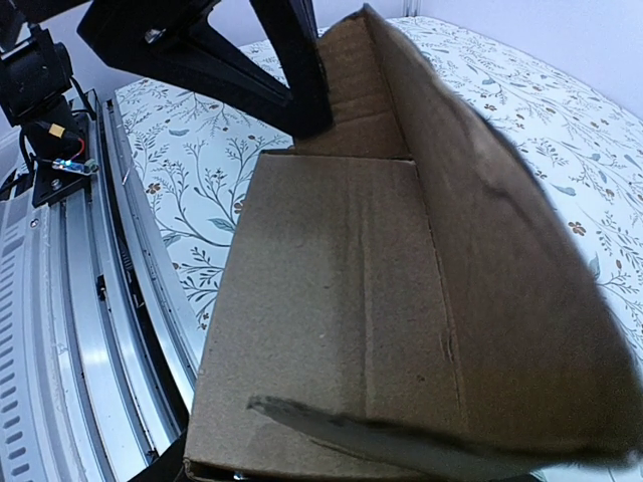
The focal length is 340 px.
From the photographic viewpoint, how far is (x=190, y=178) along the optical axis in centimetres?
27.8

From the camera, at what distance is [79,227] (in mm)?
244

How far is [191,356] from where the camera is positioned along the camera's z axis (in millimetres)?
177

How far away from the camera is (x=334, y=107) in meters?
0.11

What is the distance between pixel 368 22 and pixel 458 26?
2.459 ft

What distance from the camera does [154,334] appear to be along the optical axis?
7.33 inches

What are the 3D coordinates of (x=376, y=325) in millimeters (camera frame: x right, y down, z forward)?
(13, 20, 78)

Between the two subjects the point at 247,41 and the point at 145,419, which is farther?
the point at 247,41

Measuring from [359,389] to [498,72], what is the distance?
1.795 ft

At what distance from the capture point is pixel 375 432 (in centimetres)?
6.1

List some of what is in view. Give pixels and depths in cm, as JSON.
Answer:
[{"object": "box", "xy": [342, 302], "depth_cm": 8.2}]

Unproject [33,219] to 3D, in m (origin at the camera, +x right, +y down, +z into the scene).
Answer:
(-0.277, -0.019, 0.247)

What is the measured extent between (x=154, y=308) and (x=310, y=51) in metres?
0.18

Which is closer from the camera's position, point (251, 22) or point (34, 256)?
point (34, 256)

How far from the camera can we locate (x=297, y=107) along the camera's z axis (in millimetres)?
107

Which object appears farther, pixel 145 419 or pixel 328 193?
pixel 145 419

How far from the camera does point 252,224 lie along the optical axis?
99mm
